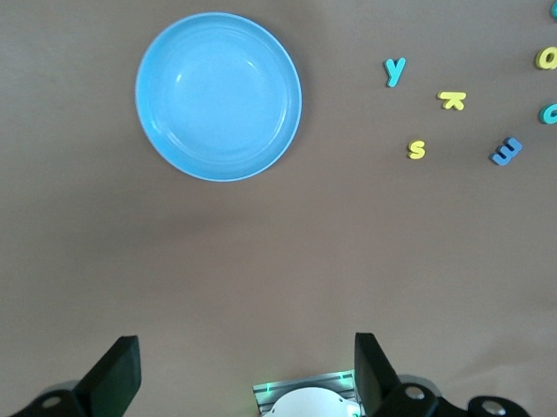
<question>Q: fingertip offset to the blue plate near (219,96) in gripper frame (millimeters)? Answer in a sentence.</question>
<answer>Getting the fingertips onto the blue plate near (219,96) requires moving 55 mm left, 170 mm up and 302 mm forward.</answer>
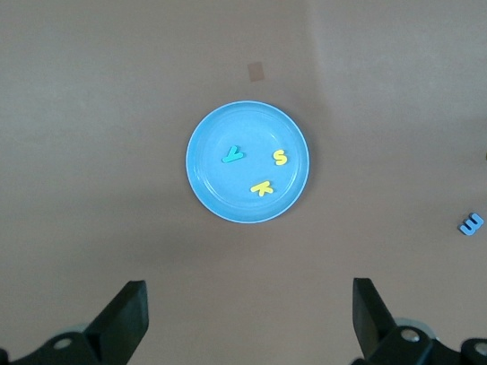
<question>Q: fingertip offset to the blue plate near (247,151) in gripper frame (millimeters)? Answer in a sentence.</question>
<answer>Getting the fingertips onto the blue plate near (247,151) requires moving 33 mm left, 32 mm up and 415 mm forward.</answer>
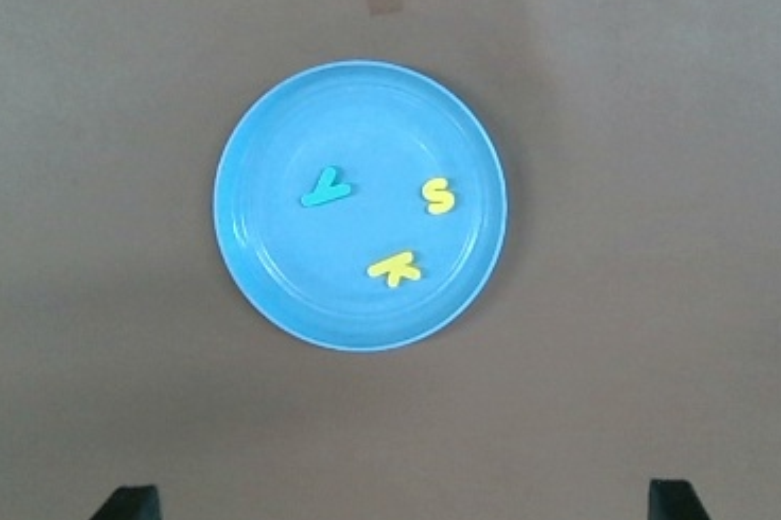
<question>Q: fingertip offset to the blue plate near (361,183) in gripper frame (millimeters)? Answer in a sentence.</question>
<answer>Getting the fingertips onto the blue plate near (361,183) requires moving 59 mm left, 29 mm up and 413 mm forward.</answer>
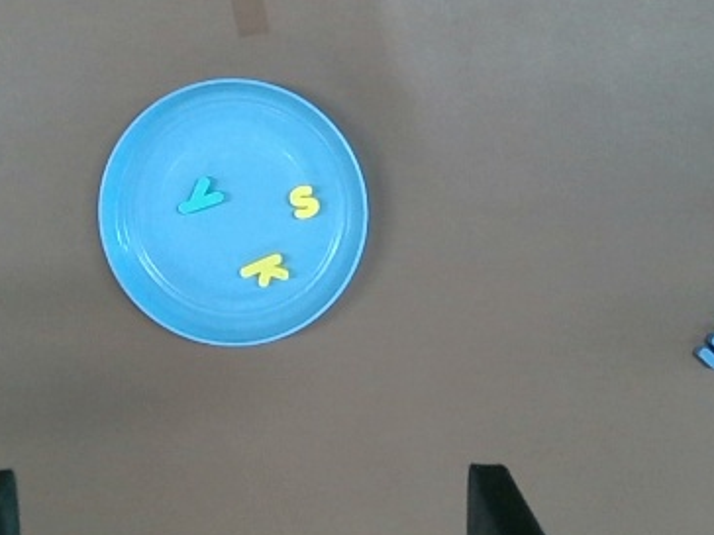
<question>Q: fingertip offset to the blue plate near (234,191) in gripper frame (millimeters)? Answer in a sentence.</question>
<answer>Getting the fingertips onto the blue plate near (234,191) requires moving 36 mm left, 29 mm up and 415 mm forward.</answer>
